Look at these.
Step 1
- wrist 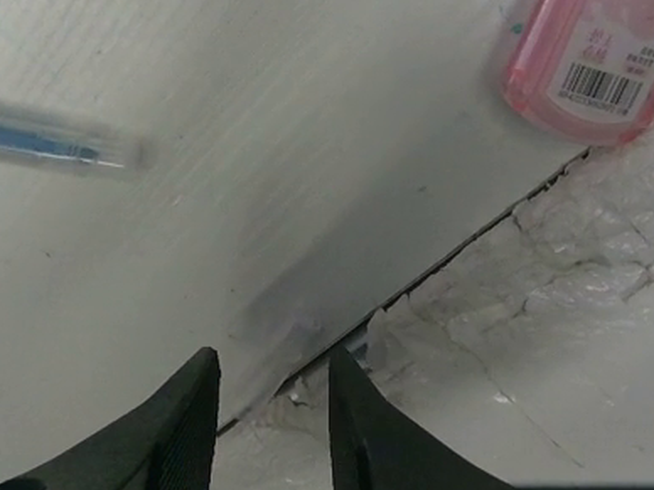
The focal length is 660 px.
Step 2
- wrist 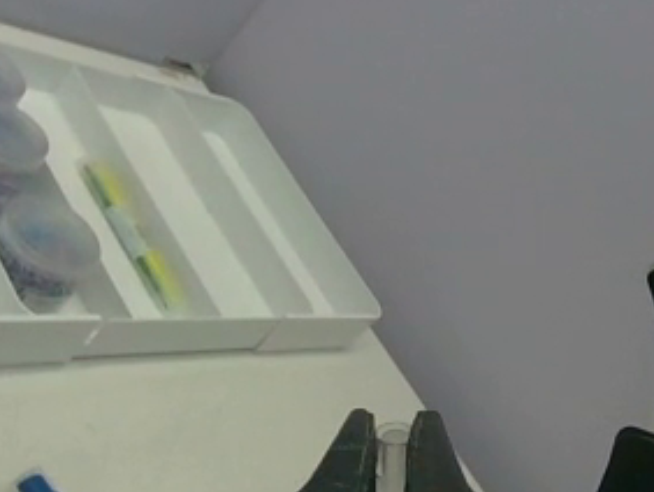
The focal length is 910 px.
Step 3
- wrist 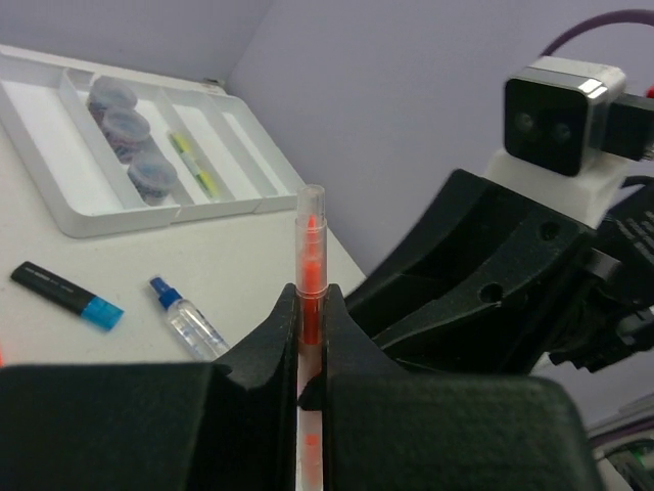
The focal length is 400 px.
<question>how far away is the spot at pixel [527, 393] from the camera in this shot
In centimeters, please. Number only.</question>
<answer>3.1</answer>
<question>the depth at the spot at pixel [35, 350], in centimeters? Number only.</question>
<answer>36.0</answer>
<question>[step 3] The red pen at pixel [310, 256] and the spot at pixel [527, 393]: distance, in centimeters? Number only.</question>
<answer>8.8</answer>
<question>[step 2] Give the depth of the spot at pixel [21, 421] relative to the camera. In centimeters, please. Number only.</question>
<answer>51.7</answer>
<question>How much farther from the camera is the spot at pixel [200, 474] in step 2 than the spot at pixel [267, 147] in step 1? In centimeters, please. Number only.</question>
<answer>43.4</answer>
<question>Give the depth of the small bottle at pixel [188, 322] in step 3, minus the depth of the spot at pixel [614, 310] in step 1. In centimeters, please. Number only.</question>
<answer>31.3</answer>
